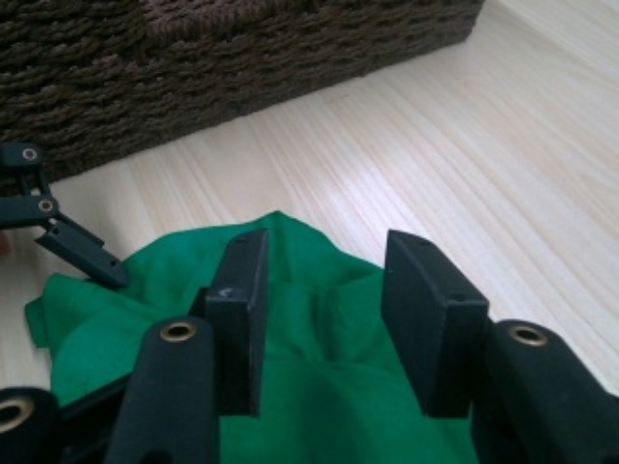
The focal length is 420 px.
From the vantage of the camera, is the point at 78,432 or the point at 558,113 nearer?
the point at 78,432

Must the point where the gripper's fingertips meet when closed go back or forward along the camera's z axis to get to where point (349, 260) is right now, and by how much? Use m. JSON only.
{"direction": "forward", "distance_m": 0.085}

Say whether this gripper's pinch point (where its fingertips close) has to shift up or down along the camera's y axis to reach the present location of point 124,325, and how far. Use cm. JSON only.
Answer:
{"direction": "down", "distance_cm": 3.1}

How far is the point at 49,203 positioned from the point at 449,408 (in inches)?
6.61

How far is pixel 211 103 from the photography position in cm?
24.6

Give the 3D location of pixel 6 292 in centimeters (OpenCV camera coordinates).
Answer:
(-14.8, 3.0, 19.6)

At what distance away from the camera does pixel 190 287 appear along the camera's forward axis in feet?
0.638

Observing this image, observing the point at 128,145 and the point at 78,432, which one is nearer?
the point at 78,432

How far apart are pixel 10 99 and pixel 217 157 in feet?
0.347

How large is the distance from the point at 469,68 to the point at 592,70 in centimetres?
8.7

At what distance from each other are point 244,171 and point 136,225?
0.068 metres

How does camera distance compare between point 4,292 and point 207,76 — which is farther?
point 207,76

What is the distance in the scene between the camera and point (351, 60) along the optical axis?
0.275 meters

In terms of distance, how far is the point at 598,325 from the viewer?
0.664ft

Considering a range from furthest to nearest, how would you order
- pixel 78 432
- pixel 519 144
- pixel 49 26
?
pixel 519 144
pixel 49 26
pixel 78 432

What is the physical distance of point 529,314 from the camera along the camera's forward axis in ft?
0.668

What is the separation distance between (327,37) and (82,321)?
202 mm

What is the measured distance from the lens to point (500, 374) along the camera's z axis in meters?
0.065

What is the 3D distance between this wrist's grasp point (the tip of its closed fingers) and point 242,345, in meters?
0.044

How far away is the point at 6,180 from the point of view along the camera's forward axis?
0.202 m

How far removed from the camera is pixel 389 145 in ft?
0.849

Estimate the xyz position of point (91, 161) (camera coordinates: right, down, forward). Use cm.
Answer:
(-12.5, -4.1, 23.5)

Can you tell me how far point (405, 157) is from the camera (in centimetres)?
25.4

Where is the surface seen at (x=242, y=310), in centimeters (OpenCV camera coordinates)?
(-1.2, 1.3, 7.2)

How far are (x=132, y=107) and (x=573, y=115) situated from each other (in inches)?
10.73

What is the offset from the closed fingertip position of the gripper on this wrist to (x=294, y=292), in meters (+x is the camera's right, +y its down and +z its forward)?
(-0.009, 0.021, 0.076)

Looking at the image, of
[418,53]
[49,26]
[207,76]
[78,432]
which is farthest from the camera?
[418,53]
